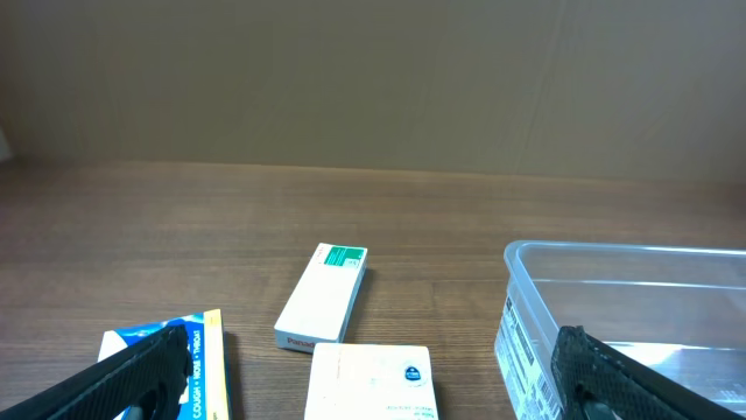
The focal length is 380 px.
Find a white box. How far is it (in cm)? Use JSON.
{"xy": [315, 316], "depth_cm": 30.0}
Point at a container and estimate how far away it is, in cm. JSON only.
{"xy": [654, 298], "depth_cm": 29.7}
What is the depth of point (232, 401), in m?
0.259
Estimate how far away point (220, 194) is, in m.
0.522
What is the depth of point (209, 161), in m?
0.613
